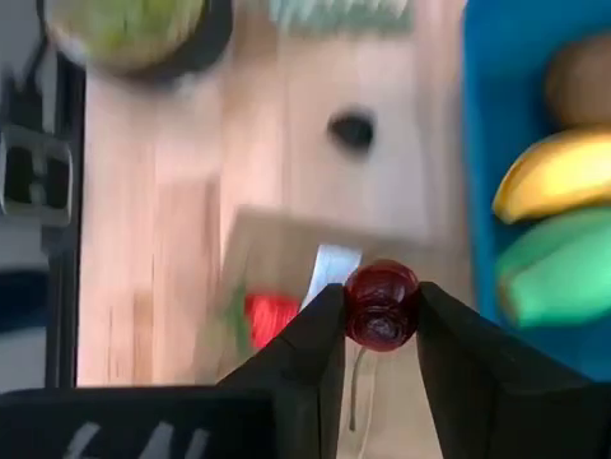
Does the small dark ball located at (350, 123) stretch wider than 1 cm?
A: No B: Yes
B
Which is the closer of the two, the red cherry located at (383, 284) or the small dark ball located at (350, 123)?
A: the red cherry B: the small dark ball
A
